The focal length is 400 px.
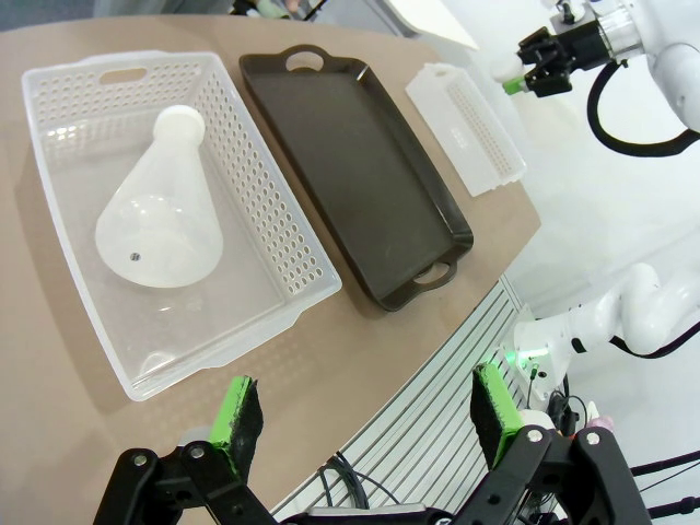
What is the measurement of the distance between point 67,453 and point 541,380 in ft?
3.20

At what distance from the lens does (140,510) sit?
0.07 meters

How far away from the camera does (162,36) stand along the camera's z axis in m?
0.42

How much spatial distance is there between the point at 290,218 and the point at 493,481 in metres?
0.32

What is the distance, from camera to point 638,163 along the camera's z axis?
1.21 meters

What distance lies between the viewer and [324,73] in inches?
23.49

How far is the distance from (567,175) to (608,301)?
2.779ft

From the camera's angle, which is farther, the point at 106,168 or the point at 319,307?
the point at 319,307

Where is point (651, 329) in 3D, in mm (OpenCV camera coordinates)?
(620, 126, 640)

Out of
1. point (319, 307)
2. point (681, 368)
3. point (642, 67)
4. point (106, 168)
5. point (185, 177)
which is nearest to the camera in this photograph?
point (185, 177)

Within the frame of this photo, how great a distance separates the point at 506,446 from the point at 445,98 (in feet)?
2.41

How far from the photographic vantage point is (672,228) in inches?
47.30

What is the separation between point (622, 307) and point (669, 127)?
0.92m

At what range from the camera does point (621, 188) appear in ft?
4.24

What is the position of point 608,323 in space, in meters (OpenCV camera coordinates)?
(0.590, 0.125, 0.764)

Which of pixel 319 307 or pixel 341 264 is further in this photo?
pixel 341 264

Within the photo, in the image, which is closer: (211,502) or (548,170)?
(211,502)

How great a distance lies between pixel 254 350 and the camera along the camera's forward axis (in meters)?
0.37

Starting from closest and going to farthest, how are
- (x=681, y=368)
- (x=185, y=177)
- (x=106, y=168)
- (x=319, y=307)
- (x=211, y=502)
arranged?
(x=211, y=502) → (x=185, y=177) → (x=106, y=168) → (x=319, y=307) → (x=681, y=368)

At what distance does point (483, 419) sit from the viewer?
0.11 m

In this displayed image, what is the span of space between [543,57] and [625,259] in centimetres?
130.8

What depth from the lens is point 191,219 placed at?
0.28 m

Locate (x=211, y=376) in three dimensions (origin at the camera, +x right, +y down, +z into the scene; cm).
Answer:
(-12.3, 9.7, 33.0)
